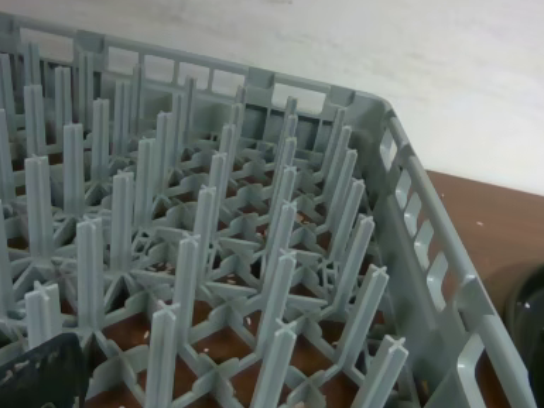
distance camera to point (40, 44) (centimeters): 53.2
farther from viewpoint point (533, 339) vs point (414, 144): point (414, 144)
point (174, 75) depth estimate (centimeters): 53.1
estimated depth of point (125, 380) (centimeters): 26.9
